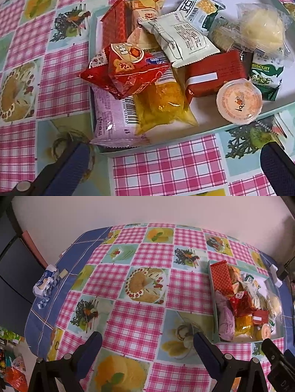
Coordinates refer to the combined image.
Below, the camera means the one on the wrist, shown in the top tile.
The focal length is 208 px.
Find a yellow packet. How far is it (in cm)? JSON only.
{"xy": [162, 103], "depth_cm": 21.5}
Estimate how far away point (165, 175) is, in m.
0.21
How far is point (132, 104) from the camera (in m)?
0.23
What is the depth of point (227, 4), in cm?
32.3
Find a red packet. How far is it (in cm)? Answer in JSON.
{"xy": [125, 70], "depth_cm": 18.1}
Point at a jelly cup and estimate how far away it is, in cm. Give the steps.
Pixel: (239, 102)
Endpoints: (222, 85), (256, 118)
Size in pixels = √((256 - 222)² + (118 - 85)²) = 47 px
True size ≈ 4.9 cm
Depth = focal length × true size / size in pixels = 208 × 4.9 / 47 = 21.7 cm
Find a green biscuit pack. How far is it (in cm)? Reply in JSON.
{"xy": [265, 77], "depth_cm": 22.4}
